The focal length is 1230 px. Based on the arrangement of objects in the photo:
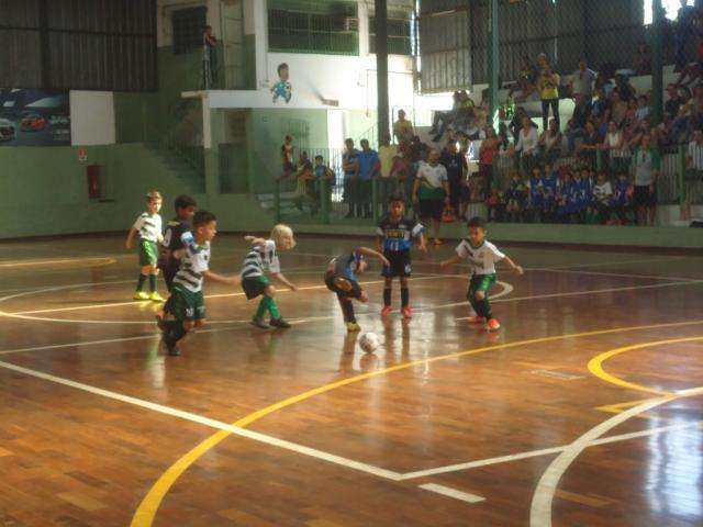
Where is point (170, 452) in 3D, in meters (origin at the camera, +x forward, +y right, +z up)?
(8.81, -1.30, -1.36)

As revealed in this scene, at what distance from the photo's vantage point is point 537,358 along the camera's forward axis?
1255cm

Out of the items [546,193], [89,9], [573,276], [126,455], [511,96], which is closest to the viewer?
[126,455]

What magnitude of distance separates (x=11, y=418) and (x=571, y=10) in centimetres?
2804

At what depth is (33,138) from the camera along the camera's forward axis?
3853 cm

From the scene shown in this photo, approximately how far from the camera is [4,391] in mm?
11516

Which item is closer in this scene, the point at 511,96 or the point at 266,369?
the point at 266,369

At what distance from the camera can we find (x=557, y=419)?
9555 millimetres

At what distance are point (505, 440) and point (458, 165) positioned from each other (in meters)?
21.4

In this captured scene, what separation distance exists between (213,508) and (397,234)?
9.23 metres

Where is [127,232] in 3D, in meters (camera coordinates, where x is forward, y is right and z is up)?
(40.22, -7.33, 1.03)

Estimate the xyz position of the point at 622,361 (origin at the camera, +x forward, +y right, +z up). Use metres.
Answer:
(12.18, 2.69, -0.98)

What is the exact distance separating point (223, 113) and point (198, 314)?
84.3ft

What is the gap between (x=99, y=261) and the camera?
90.5 feet

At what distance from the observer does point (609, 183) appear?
26.8 m

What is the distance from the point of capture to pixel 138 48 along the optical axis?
4059cm

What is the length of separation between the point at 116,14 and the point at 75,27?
1.62m

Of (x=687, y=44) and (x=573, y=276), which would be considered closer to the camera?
(x=573, y=276)

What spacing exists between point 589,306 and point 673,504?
973 cm

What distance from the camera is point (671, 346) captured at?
13055mm

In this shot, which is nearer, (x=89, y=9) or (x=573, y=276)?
(x=573, y=276)

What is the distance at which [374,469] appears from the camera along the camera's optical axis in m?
8.16

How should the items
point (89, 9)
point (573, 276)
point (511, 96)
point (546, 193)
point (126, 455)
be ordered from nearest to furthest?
point (126, 455), point (573, 276), point (546, 193), point (511, 96), point (89, 9)
